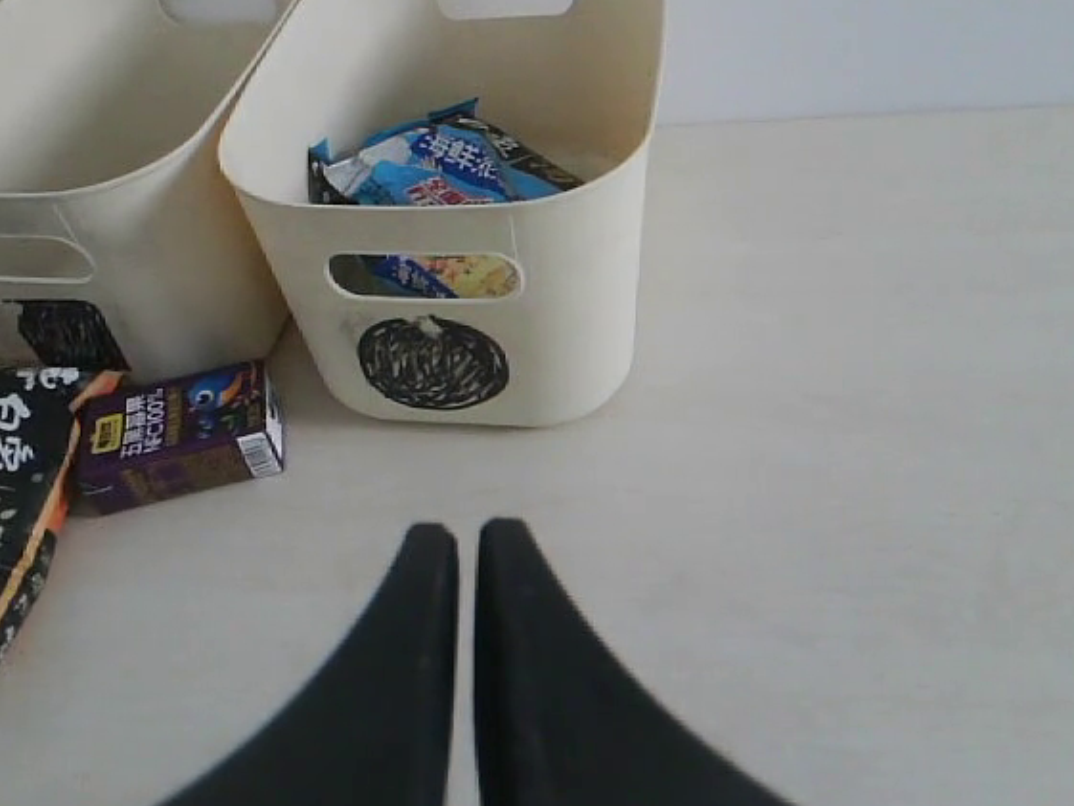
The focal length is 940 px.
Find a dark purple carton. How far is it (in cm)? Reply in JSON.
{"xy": [203, 431], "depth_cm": 43.1}
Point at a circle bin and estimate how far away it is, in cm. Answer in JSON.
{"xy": [422, 22], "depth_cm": 55.0}
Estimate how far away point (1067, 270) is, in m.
0.476
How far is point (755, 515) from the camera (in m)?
0.398
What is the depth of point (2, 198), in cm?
38.5
